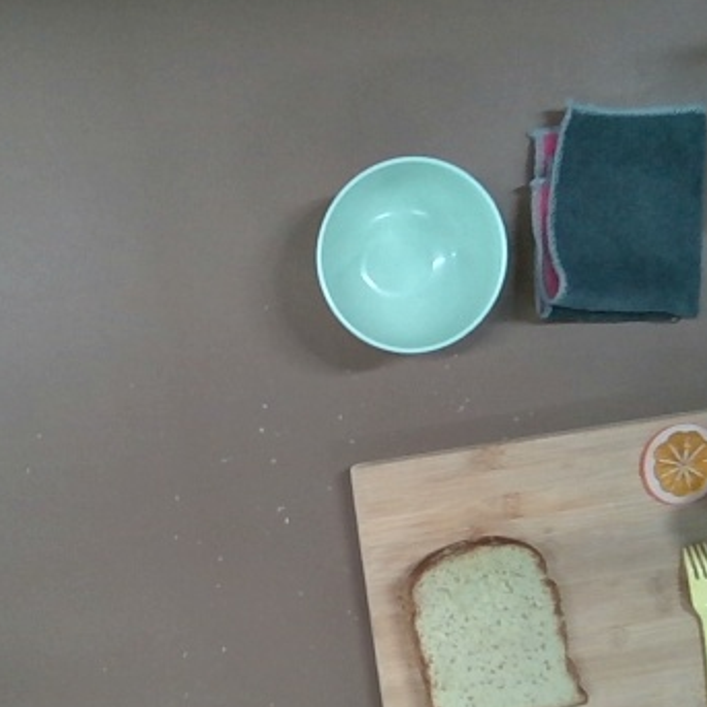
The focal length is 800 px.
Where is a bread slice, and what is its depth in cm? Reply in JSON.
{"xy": [479, 596], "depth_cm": 55.9}
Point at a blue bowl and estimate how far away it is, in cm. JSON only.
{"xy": [411, 240], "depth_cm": 53.1}
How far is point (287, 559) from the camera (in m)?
0.58
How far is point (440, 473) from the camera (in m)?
0.56
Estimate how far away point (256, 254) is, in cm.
54.6
